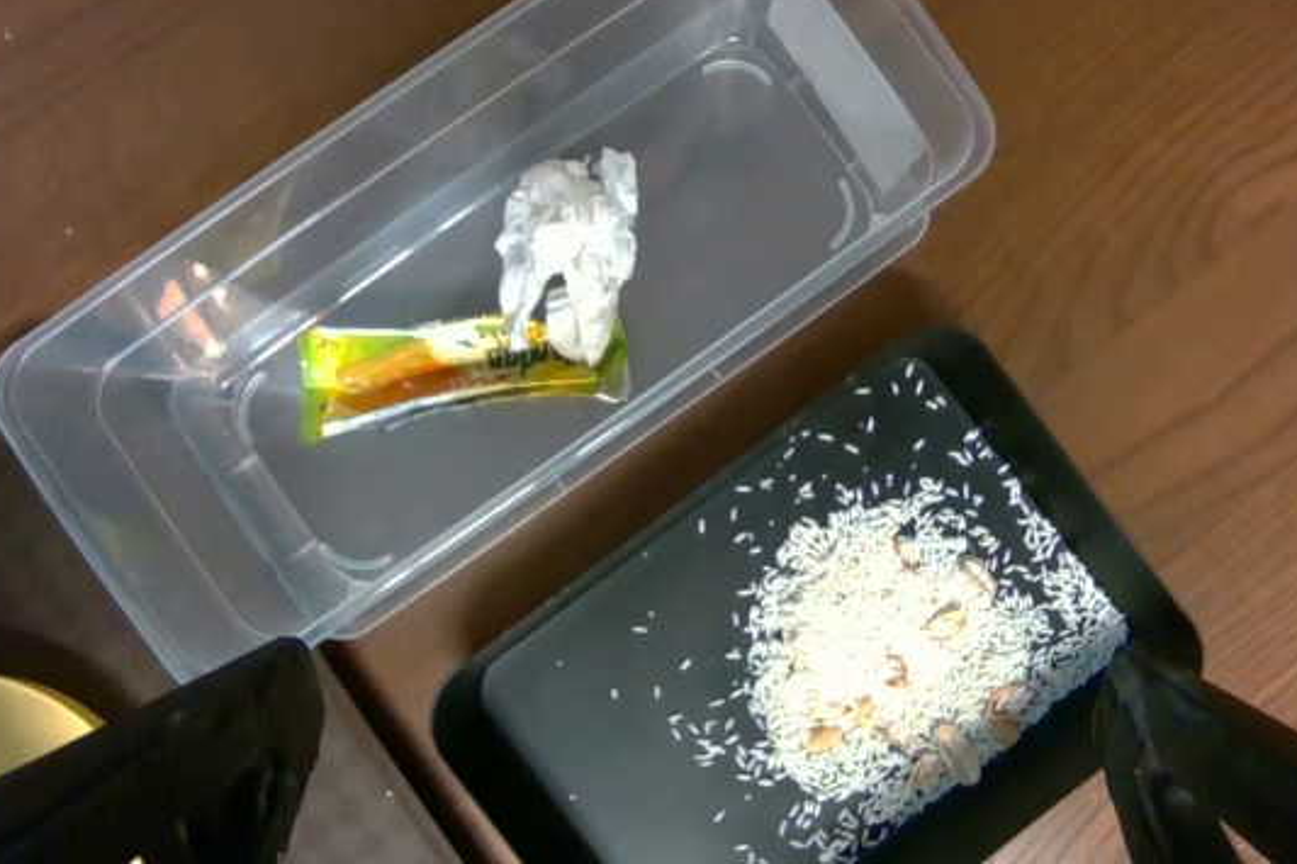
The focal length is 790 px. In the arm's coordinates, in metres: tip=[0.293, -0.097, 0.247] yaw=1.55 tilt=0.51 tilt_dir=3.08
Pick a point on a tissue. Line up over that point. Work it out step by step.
Tissue: pixel (568, 234)
Going straight down, the gripper lands at: (690, 546)
Error right in the image ≈ -0.049 m
Error up in the image ≈ 0.126 m
Image right, in the arm's axes = (cos(yaw), sin(yaw)) = (cos(1.55), sin(1.55)) = (0.021, 1.000)
Image up, in the arm's axes = (-sin(yaw), cos(yaw)) = (-1.000, 0.021)
Move = error right * image right + error up * image up = -0.049 * (0.021, 1.000) + 0.126 * (-1.000, 0.021) = (-0.127, -0.046) m
New position = tip + move = (0.293, -0.097) + (-0.127, -0.046) = (0.166, -0.143) m
Distance to move = sqrt((-0.127)^2 + (-0.046)^2) = 0.135 m
Lined up to begin with (within 0.02 m)? 0.135 >= 0.02, so no
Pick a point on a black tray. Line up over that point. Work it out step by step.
Black tray: pixel (563, 753)
Going straight down, the gripper lands at: (690, 546)
Error right in the image ≈ -0.055 m
Error up in the image ≈ -0.091 m
Image right, in the arm's axes = (cos(yaw), sin(yaw)) = (cos(1.55), sin(1.55)) = (0.021, 1.000)
Image up, in the arm's axes = (-sin(yaw), cos(yaw)) = (-1.000, 0.021)
Move = error right * image right + error up * image up = -0.055 * (0.021, 1.000) + (-0.091) * (-1.000, 0.021) = (0.090, -0.057) m
New position = tip + move = (0.293, -0.097) + (0.090, -0.057) = (0.383, -0.154) m
Distance to move = sqrt(0.090^2 + (-0.057)^2) = 0.107 m
Lined up to begin with (within 0.02 m)? 0.107 >= 0.02, so no
